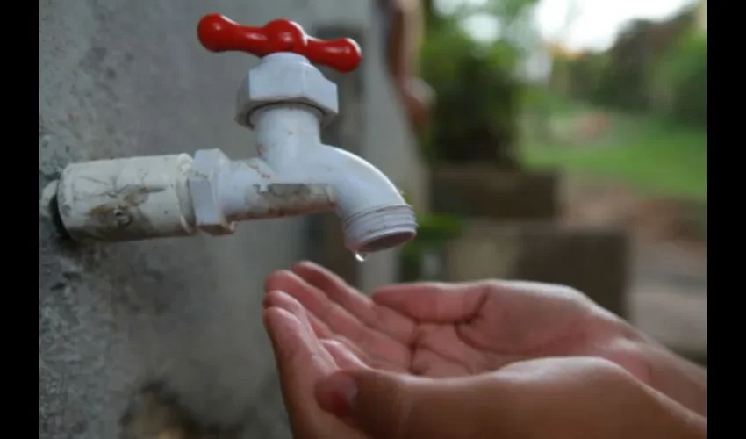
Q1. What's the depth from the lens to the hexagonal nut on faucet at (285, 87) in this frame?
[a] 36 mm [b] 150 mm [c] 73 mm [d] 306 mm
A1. [d]

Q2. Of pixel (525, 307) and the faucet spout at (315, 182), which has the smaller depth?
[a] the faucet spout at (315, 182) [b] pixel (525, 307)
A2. [a]

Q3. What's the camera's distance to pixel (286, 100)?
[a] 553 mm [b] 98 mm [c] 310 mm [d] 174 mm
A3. [c]

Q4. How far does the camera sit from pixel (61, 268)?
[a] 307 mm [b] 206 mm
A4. [a]

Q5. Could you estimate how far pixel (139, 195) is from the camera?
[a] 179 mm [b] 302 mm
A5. [b]

